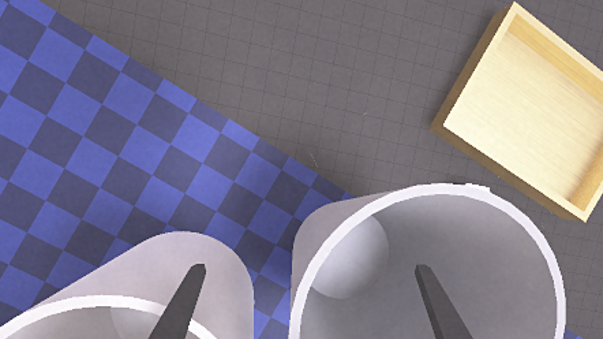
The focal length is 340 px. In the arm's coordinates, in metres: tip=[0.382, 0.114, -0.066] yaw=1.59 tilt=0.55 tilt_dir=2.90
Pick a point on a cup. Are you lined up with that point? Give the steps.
Cup: at (386, 324)
Where the gripper would land: (303, 257)
Error right in the picture ≈ 0.050 m
Error up in the picture ≈ -0.048 m
Picture right, in the arm's axes = (cos(yaw), sin(yaw)) = (cos(1.59), sin(1.59)) = (-0.019, 1.000)
Picture up, in the arm's axes = (-sin(yaw), cos(yaw)) = (-1.000, -0.019)
Move = error right · picture right + error up · picture up = 0.050 · (-0.019, 1.000) + (-0.048) · (-1.000, -0.019) = (0.047, 0.051) m
New position = tip + move = (0.382, 0.114) + (0.047, 0.051) = (0.429, 0.165) m
Distance to move = √(0.047² + 0.051²) = 0.069 m
Lined up (within 0.02 m)? 0.069 ≥ 0.02, so no
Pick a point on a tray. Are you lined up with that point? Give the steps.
Tray: at (539, 115)
Where the gripper would land: (303, 257)
Error right in the picture ≈ 0.163 m
Error up in the picture ≈ 0.065 m
Picture right, in the arm's axes = (cos(yaw), sin(yaw)) = (cos(1.59), sin(1.59)) = (-0.019, 1.000)
Picture up, in the arm's axes = (-sin(yaw), cos(yaw)) = (-1.000, -0.019)
Move = error right · picture right + error up · picture up = 0.163 · (-0.019, 1.000) + 0.065 · (-1.000, -0.019) = (-0.068, 0.162) m
New position = tip + move = (0.382, 0.114) + (-0.068, 0.162) = (0.314, 0.276) m
Distance to move = √((-0.068)² + 0.162²) = 0.176 m
Lined up (within 0.02 m)? 0.176 ≥ 0.02, so no
